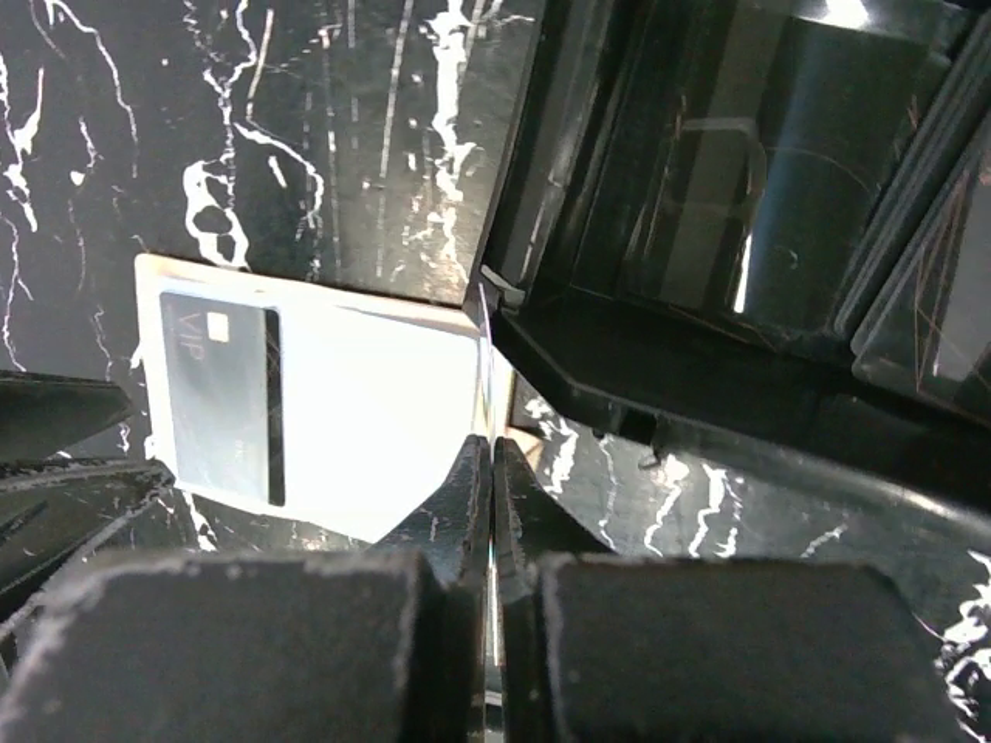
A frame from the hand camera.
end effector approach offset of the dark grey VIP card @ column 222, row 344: 8.1 cm
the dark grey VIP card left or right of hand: Left
